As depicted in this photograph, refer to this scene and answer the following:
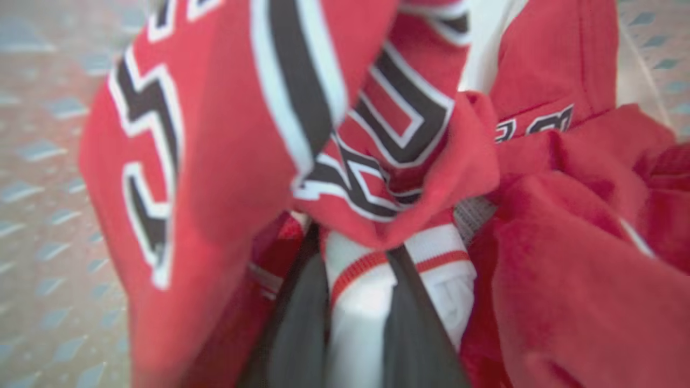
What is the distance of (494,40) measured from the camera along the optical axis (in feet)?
0.45
